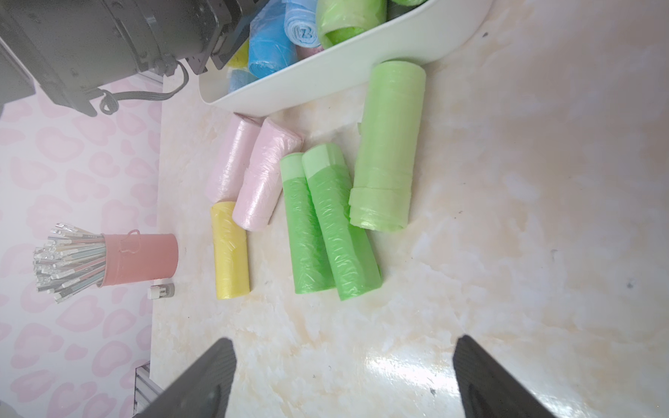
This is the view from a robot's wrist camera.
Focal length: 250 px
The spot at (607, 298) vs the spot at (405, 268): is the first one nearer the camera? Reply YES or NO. YES
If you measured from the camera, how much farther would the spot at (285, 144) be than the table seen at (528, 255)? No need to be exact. about 12 cm
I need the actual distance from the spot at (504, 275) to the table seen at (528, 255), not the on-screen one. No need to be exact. about 2 cm
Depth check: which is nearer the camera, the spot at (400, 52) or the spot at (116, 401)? the spot at (400, 52)
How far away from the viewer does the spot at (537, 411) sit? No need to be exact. about 6 cm
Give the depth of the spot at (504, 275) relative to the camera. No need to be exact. about 19 cm
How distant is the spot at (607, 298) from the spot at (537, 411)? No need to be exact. about 16 cm
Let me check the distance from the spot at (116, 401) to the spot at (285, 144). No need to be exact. about 76 cm
